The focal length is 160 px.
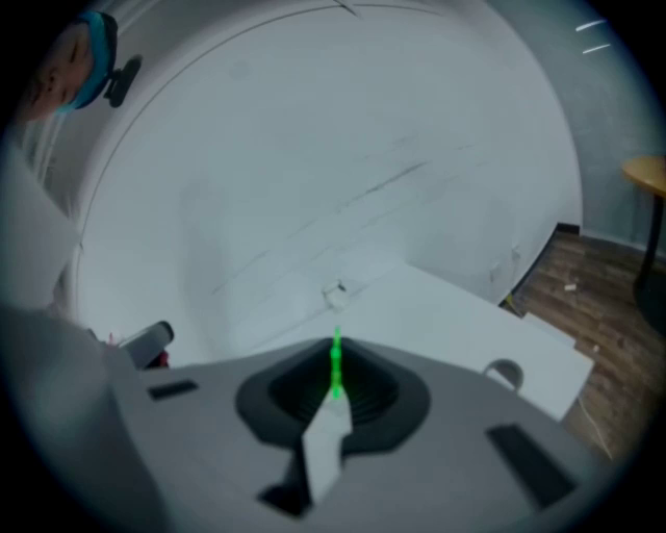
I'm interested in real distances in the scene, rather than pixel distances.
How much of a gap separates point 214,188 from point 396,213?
669mm

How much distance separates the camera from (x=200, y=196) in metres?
0.445

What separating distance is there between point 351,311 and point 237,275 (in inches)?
17.35

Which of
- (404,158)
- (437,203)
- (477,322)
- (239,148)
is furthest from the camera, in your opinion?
(437,203)

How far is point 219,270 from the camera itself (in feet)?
1.726

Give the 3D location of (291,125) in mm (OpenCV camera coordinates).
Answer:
(-149, -467, 425)

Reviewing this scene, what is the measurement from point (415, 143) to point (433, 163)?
0.108 meters

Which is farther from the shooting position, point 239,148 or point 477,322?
point 239,148

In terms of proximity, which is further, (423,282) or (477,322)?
(423,282)

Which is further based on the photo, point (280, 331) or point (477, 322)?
point (280, 331)

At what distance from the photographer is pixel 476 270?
65.3cm

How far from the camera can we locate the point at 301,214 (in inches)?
20.26

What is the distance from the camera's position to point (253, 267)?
0.541m

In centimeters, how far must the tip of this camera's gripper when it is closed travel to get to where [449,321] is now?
30.5

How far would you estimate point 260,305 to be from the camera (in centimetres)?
58.3

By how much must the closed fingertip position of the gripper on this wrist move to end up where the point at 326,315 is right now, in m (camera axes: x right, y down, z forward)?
(-0.028, 0.145, 0.458)

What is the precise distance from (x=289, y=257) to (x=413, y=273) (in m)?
0.437

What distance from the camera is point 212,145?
1.315 feet

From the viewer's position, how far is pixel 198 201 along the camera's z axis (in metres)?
0.448

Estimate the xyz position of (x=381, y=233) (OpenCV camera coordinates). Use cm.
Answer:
(16.8, -10.7, 56.2)

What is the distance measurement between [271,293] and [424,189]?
715 millimetres

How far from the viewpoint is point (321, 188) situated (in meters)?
0.499

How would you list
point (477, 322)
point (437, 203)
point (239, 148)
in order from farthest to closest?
point (437, 203) → point (239, 148) → point (477, 322)

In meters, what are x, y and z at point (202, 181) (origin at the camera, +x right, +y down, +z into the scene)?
(-0.485, -0.294, 0.432)

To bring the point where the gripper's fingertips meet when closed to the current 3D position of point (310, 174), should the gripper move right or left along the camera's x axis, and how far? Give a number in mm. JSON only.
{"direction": "left", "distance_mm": 77}

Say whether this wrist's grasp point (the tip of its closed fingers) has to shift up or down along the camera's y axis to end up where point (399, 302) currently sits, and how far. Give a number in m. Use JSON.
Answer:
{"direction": "down", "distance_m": 0.061}

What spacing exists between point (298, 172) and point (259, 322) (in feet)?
1.966
